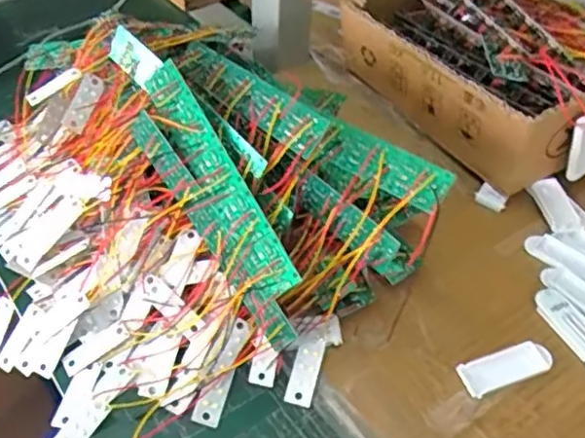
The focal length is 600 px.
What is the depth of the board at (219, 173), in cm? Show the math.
Opposite edges: (148, 80), (276, 297)
Actual size ~ 15.8 cm
Size in pixels = sqrt((276 - 148)**2 + (297 - 80)**2) = 252 px
Distance from the camera = focal length * actual size / size in pixels = 600 * 15.8 / 252 = 37.6 cm
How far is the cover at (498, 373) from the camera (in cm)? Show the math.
Opposite edges: (463, 384), (548, 350)
Actual size ~ 5.6 cm
Size in pixels = sqrt((548 - 463)**2 + (384 - 350)**2) = 92 px
Distance from the camera = focal length * actual size / size in pixels = 600 * 5.6 / 92 = 36.5 cm
